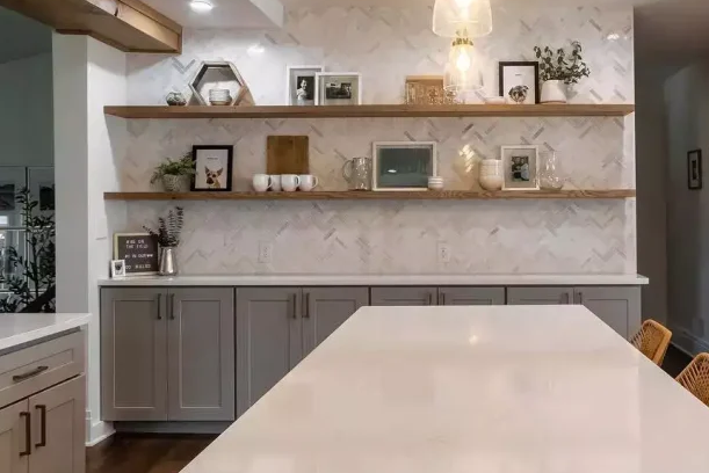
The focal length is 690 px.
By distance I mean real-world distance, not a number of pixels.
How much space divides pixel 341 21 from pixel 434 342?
2886 mm

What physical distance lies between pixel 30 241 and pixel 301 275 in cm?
240

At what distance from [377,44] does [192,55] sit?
1.17 meters

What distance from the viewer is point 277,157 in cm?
438

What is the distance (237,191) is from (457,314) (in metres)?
2.26

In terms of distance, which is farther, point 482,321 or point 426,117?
point 426,117

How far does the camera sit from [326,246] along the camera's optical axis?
14.4 feet

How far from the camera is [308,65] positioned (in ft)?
14.2

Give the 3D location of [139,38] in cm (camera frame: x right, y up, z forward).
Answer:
(-122, 114, 412)

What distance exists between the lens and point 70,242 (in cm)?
413

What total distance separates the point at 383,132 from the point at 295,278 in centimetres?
105

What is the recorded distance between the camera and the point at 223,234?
14.7 feet

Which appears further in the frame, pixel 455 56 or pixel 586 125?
pixel 586 125

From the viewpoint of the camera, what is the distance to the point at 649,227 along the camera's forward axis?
6.40 meters

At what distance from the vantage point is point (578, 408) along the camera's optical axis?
128 cm

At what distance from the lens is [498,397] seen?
1.38 metres

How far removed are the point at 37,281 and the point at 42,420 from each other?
2.99 metres

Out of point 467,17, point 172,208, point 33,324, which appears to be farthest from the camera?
point 172,208

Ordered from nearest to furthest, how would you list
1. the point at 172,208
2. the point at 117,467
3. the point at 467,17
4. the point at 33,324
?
the point at 467,17, the point at 33,324, the point at 117,467, the point at 172,208

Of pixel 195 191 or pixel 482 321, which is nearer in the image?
pixel 482 321

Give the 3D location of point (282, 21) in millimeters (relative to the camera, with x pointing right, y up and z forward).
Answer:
(-433, 1330, 4306)

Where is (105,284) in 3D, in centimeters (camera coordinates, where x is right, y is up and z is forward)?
(-141, -27, 417)

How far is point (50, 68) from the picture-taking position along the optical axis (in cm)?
623
